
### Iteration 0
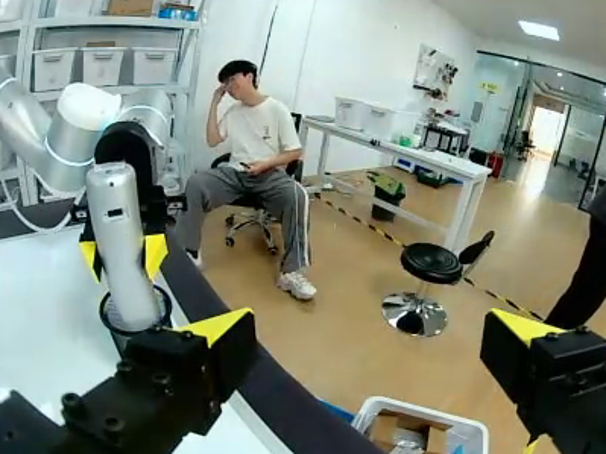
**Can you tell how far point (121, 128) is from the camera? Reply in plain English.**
Point (121, 128) lies at roughly 28.2 centimetres from the camera.


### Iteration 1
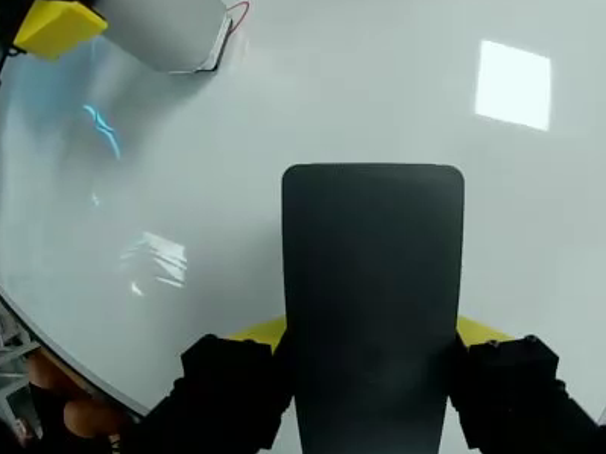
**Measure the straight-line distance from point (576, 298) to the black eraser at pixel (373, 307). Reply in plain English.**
The distance of point (576, 298) from the black eraser at pixel (373, 307) is about 15.6 centimetres.

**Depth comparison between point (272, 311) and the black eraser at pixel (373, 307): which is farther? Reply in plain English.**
Comparing point (272, 311) with the black eraser at pixel (373, 307), the object at greater depth is point (272, 311).

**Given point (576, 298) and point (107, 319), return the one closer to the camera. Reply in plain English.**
The nearer to the camera, of point (576, 298) and point (107, 319), is point (576, 298).

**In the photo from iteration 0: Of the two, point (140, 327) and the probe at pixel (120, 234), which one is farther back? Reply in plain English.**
When point (140, 327) and the probe at pixel (120, 234) are compared by camera distance, the farther is point (140, 327).


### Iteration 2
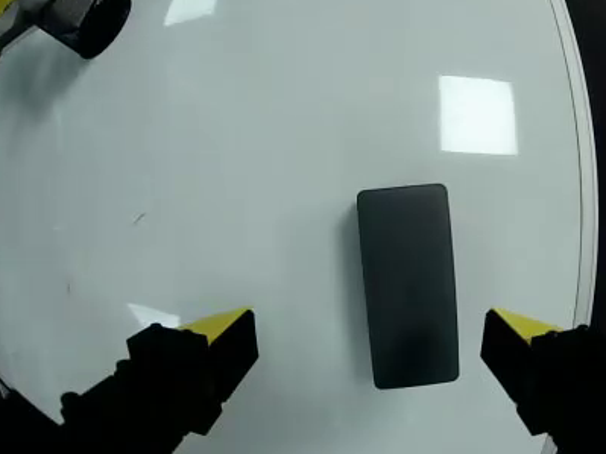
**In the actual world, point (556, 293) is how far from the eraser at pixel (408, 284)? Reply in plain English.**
The 3D distance between point (556, 293) and the eraser at pixel (408, 284) comes to 12.2 centimetres.


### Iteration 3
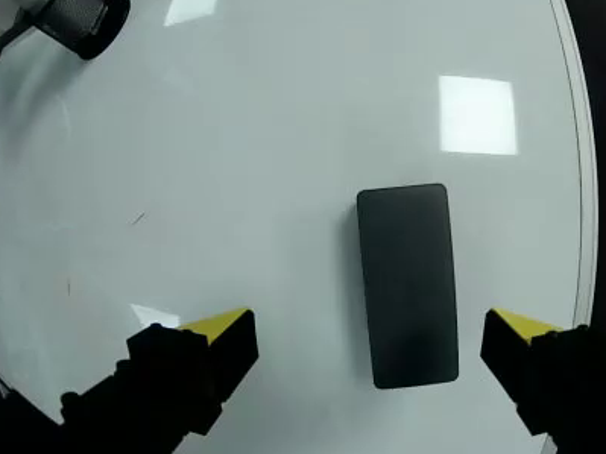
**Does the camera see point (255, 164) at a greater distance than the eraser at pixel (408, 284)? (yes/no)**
Yes.

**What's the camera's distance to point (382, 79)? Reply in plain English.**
The camera is separated from point (382, 79) by 19.0 centimetres.

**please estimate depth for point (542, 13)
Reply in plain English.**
The estimated depth of point (542, 13) from the camera is 16.1 centimetres.

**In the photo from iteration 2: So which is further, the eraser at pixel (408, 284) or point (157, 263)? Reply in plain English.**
For the eraser at pixel (408, 284) versus point (157, 263), the deeper object is point (157, 263).

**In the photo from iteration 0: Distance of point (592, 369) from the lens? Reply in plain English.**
From the lens, point (592, 369) is about 4.9 centimetres away.

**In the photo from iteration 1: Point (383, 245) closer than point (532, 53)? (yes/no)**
Yes.

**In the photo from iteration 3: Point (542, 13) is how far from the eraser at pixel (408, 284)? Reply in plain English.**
The actual distance between the eraser at pixel (408, 284) and point (542, 13) is close to 24.4 centimetres.

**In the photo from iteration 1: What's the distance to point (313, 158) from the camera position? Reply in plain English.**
Point (313, 158) lies at roughly 16.7 centimetres from the camera.

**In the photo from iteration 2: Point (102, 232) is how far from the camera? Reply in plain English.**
The camera is separated from point (102, 232) by 24.0 centimetres.

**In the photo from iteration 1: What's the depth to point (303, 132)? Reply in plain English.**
Looking through the camera, point (303, 132) is about 16.6 centimetres away.

